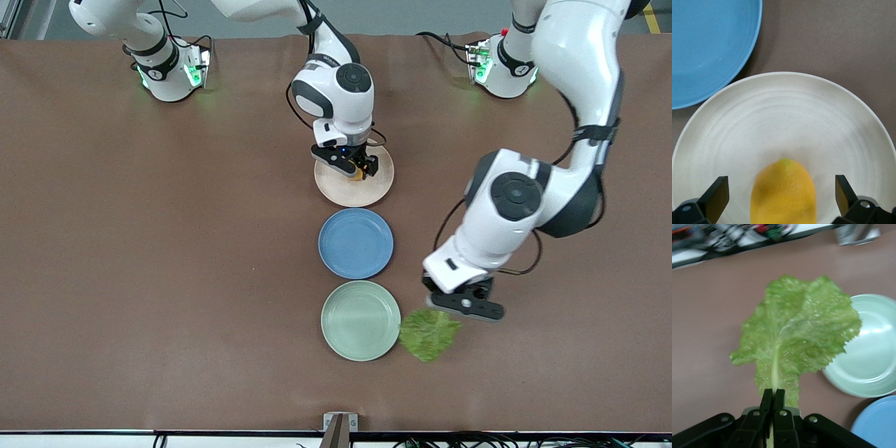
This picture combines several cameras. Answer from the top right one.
Question: What distance is the lemon at pixel x=784, y=191 from the camera at? Roughly is fine.
Answer: 15 cm.

